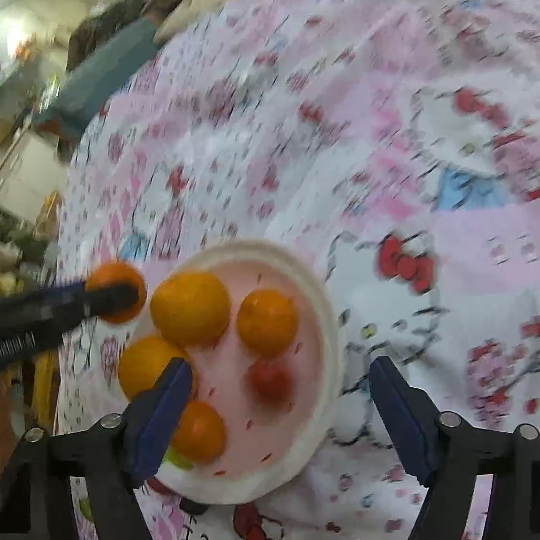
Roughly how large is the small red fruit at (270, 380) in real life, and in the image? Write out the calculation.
Actual size ~ 3.5 cm
Endpoints: (258, 359), (284, 404)
Apparent size = sqrt((284 - 258)**2 + (404 - 359)**2) = 52 px
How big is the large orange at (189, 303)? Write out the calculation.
Actual size ~ 5.7 cm
Endpoints: (187, 270), (193, 348)
Apparent size = sqrt((193 - 187)**2 + (348 - 270)**2) = 78 px
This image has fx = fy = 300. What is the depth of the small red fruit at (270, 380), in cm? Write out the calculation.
Depth = focal length * actual size / apparent size = 300 * 3.5 / 52 = 20.2 cm
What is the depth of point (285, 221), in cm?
23.2
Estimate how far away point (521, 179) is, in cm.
13.7
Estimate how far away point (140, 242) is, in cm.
30.2
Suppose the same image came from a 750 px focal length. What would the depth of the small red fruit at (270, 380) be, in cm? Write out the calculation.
Depth = focal length * actual size / apparent size = 750 * 3.5 / 52 = 50.5 cm
